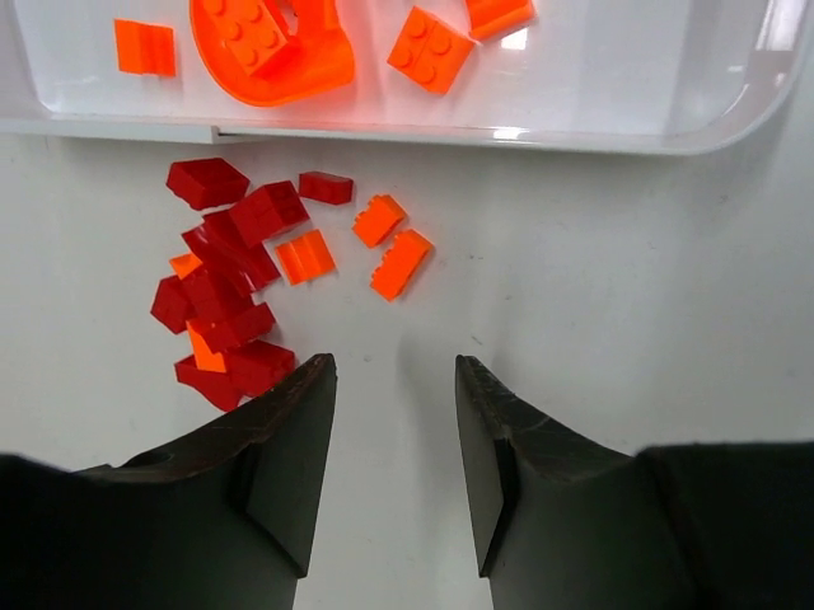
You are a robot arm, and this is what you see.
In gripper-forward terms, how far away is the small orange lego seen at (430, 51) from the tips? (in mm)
54 mm
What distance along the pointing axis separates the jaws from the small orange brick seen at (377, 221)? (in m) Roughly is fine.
0.04 m
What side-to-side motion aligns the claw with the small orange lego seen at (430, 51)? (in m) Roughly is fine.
0.01 m right
